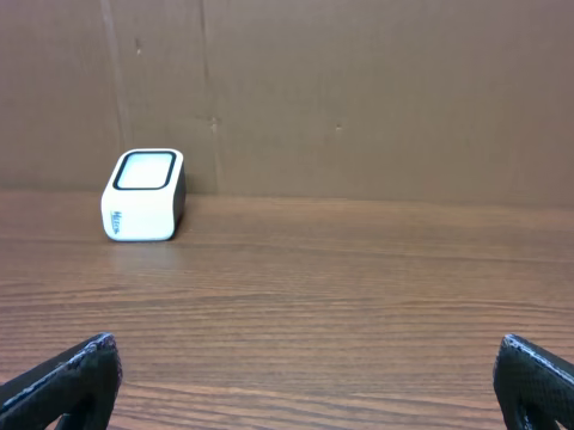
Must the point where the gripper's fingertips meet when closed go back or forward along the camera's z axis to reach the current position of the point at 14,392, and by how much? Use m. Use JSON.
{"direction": "back", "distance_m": 0.028}

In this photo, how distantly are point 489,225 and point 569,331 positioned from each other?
21.8 centimetres

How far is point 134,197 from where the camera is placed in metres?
0.492

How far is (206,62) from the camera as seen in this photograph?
56.3 centimetres

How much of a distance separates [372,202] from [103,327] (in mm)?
413

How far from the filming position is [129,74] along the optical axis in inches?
22.98

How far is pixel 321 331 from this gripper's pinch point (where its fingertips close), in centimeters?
27.3

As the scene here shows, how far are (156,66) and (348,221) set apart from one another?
0.362m

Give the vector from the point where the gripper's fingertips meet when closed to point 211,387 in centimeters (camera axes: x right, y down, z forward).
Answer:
(-6.3, 10.0, 20.9)

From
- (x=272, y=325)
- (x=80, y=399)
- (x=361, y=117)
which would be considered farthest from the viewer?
(x=361, y=117)

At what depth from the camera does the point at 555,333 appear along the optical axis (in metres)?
0.345

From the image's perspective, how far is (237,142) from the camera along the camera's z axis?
0.611 m

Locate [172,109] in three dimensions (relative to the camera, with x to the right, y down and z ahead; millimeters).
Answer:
(-173, -162, 599)

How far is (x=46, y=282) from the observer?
0.434 m

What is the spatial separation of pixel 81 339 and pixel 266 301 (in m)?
0.170

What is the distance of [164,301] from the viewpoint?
401mm

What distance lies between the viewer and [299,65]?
1.805ft

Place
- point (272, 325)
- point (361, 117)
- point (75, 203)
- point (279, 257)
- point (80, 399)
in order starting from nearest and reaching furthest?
point (80, 399) < point (272, 325) < point (279, 257) < point (361, 117) < point (75, 203)

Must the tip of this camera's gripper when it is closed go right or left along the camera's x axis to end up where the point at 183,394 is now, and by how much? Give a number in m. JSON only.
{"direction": "left", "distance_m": 0.083}

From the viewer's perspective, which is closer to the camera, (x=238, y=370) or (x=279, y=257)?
(x=238, y=370)

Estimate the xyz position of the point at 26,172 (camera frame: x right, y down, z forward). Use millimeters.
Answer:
(-442, -72, 676)

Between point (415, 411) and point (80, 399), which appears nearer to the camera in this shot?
point (80, 399)

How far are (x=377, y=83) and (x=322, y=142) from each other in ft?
0.387

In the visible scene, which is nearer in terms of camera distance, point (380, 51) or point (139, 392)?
point (139, 392)

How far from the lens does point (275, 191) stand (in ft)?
2.097

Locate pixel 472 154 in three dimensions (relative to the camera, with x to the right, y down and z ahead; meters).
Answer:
(0.283, -0.092, 0.575)

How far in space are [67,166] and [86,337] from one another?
1.332ft
